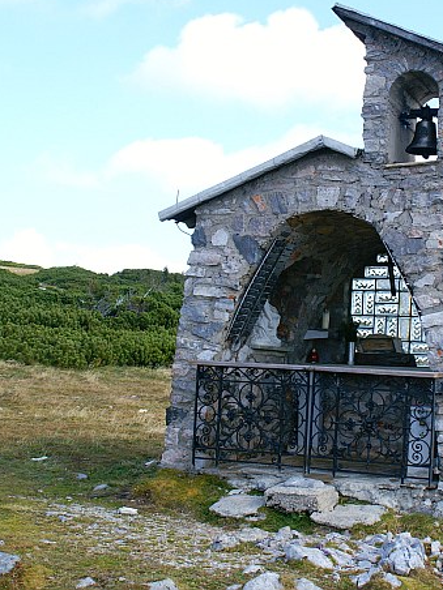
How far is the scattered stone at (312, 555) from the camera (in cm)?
590.4
